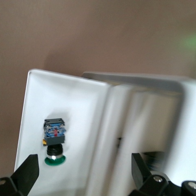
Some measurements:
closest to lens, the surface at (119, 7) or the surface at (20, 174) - the surface at (20, 174)
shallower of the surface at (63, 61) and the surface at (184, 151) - the surface at (184, 151)
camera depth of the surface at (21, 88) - 33.2cm
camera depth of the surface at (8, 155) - 34.8cm
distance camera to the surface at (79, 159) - 31.6cm
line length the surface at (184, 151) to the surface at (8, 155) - 35.5cm
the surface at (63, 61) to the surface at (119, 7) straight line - 19.1cm
